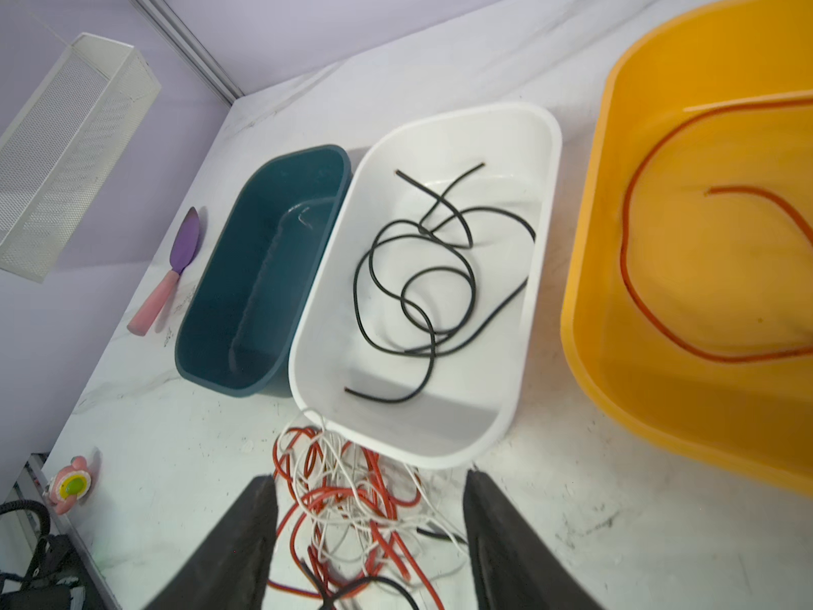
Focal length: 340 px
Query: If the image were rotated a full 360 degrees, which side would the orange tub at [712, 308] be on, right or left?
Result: right
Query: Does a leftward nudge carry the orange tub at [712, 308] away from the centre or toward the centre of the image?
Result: toward the centre
